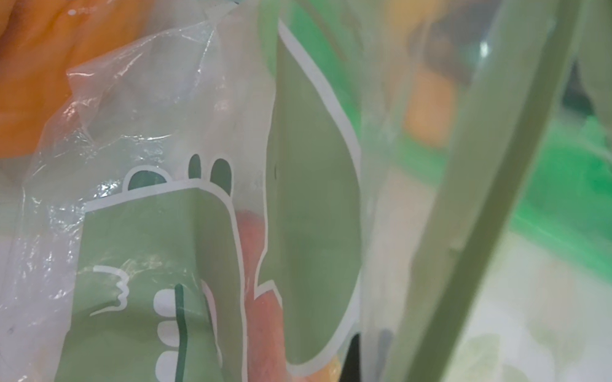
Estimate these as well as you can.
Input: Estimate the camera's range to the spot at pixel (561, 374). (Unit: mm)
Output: Its depth is about 301 millimeters.
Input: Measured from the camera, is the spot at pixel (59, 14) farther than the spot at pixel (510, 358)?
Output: no
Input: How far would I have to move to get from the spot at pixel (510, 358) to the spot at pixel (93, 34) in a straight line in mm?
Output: They're about 325 millimeters apart.
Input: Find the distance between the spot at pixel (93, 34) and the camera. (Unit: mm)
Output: It's 220 millimeters away.
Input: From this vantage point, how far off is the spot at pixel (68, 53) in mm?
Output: About 220 millimeters from the camera.
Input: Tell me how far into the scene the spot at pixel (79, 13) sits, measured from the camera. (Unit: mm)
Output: Close to 206 millimeters.
